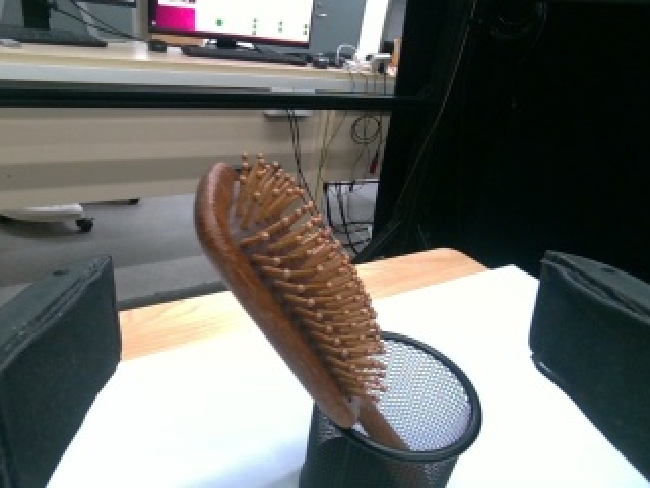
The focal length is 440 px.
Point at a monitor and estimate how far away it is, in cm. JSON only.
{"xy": [228, 21], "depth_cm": 155.9}
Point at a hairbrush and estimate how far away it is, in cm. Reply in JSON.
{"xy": [273, 251], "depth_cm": 16.2}
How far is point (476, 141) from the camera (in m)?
1.411
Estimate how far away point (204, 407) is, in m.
0.329
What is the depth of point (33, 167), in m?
1.213
